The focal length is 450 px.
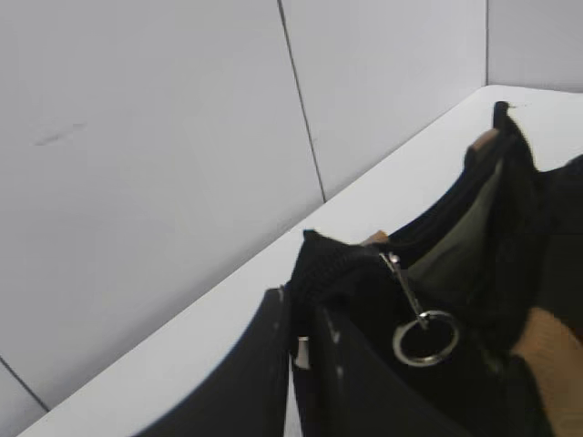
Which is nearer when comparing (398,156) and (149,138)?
(149,138)

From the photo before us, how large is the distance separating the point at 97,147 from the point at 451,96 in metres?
0.589

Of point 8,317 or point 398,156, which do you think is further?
point 398,156

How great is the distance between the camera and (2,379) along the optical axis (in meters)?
0.419

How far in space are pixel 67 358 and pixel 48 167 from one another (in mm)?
198

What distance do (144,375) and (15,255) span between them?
162mm

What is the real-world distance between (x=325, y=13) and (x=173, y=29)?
20.0 centimetres

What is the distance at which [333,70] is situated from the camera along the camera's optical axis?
0.574 m

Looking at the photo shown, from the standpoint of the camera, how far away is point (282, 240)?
1.891 ft

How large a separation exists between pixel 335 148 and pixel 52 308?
38.9 centimetres

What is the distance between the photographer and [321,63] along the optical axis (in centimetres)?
55.7

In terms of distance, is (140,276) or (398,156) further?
(398,156)

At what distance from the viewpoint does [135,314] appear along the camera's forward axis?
1.583ft

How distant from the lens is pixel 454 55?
0.736m

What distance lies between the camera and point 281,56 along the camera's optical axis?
0.514m

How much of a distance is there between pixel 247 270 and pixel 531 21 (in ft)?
1.922

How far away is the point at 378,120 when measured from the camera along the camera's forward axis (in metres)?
0.663

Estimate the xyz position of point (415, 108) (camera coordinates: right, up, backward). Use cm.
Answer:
(19.3, 15.5, -71.4)

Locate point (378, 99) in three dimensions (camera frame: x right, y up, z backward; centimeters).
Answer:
(12.2, 15.4, -64.8)

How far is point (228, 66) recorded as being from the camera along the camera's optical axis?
47.5 centimetres

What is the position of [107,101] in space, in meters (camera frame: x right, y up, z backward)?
(-0.169, 0.094, -0.406)
